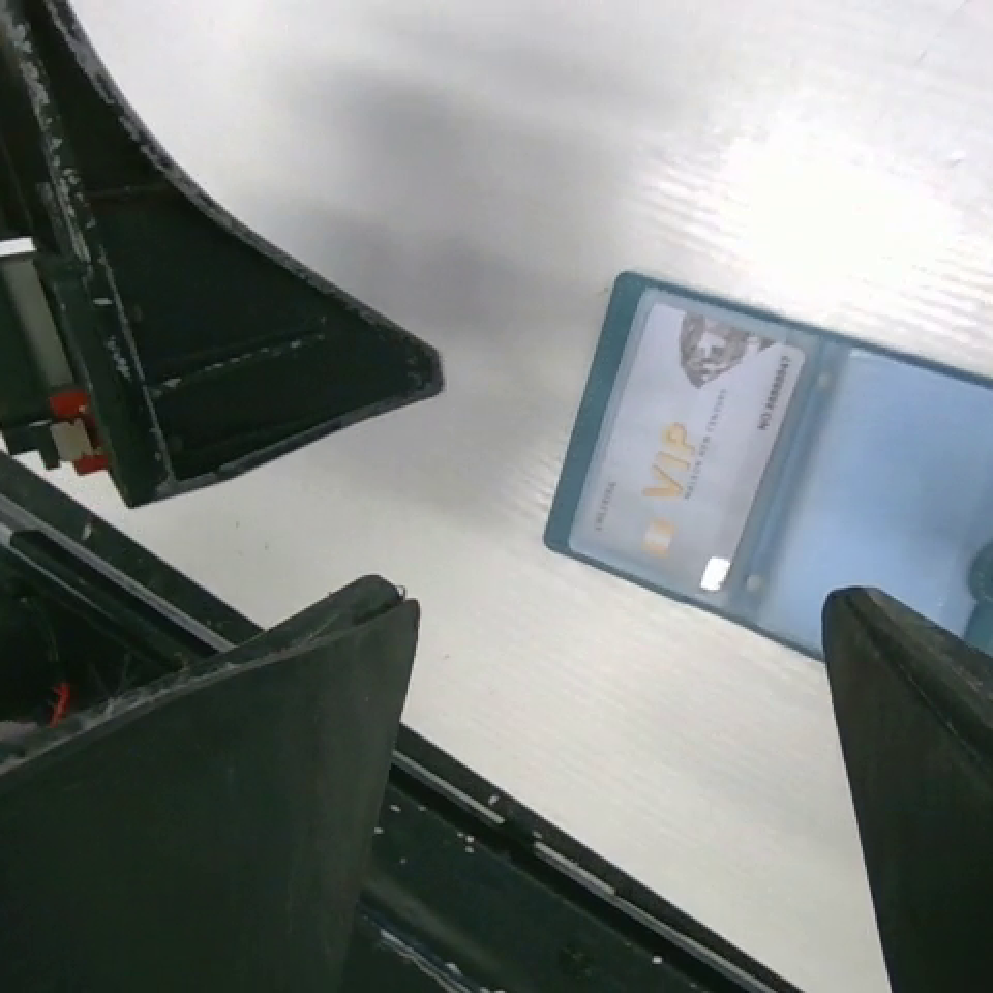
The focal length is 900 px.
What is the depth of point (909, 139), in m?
0.28
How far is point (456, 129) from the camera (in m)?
0.34
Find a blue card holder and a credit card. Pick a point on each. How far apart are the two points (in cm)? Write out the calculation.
Blue card holder: at (799, 464), depth ≈ 29.0 cm
Credit card: at (689, 439), depth ≈ 30.1 cm
Offset in the image plane ≈ 3.6 cm
Depth offset = 30.1 − 29.0 = 1.1 cm
Straight-line distance = √(offset in the image plane² + depth offset²) = √(3.6² + 1.1²) = 3.8 cm
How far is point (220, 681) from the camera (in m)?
0.10
